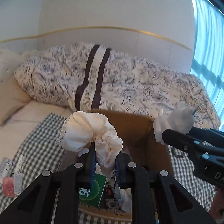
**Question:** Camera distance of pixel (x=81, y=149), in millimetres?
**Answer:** 103 millimetres

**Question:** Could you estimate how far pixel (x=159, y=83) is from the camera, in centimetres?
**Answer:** 65.5 centimetres

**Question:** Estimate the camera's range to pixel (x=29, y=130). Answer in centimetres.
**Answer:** 38.2 centimetres

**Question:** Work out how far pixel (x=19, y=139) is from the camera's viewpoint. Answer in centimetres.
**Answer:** 32.3 centimetres

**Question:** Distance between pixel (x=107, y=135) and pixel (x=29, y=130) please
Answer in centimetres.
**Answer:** 47.3 centimetres

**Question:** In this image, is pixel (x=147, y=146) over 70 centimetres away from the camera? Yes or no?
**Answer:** No

